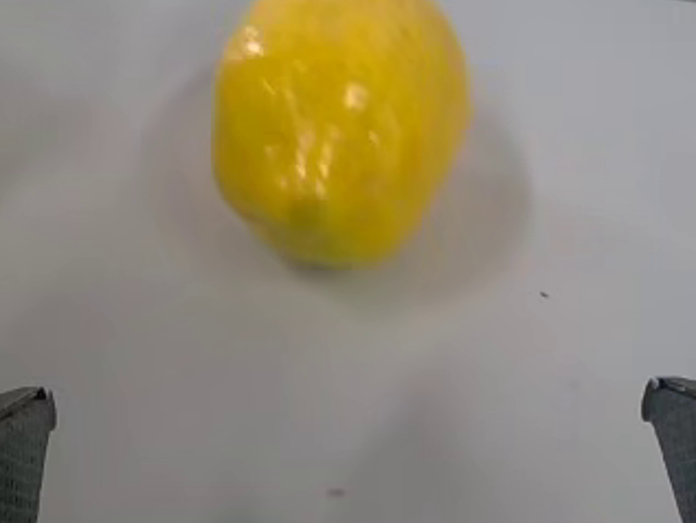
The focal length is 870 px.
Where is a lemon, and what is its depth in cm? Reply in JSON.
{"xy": [341, 106], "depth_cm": 14.8}
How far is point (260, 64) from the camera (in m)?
0.153
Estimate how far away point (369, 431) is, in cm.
15.0
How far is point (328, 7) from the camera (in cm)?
15.7
